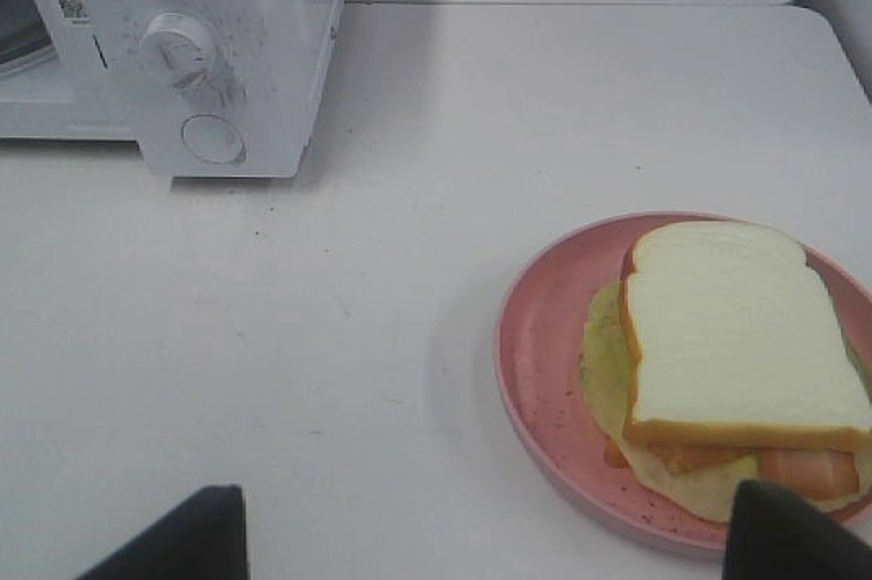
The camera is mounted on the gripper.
How much more must the gripper move forward for its fingers to be level with the sandwich at column 741, row 338, in cm? -> 25.9 centimeters.
How much more must the gripper move forward for its fingers to be level with the round pink plate at column 528, row 380, in cm? -> 28.5 centimeters.
Could you tell me how far to the left or right the round pink plate at column 528, row 380 is from the fingers, in cm? -> Right: 2.8 centimeters.
If the gripper were to line up with the sandwich at column 741, row 338, would it shift left or right? -> Right.
